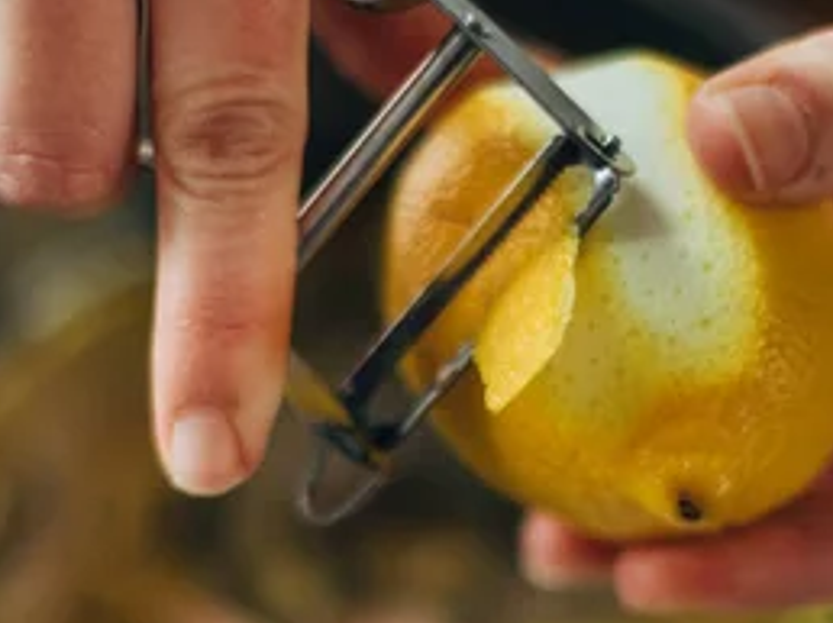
distance camera the yellow lemon
In inches, please. Just the number.
Answer: 15.1
What's the depth of the point at (x=217, y=327) in this frame in inches? Just the number.
Answer: 14.7
In the actual world, the vegetable peeler seen at (x=356, y=172) is how far from the lemon peel strip seen at (x=527, y=324) in inches? Just the number.
Answer: 1.1
i need the depth for the lemon peel strip seen at (x=527, y=324)
In inches, please. Just the number.
Answer: 14.9
the depth at the vegetable peeler in inches? Just the number.
Answer: 14.9
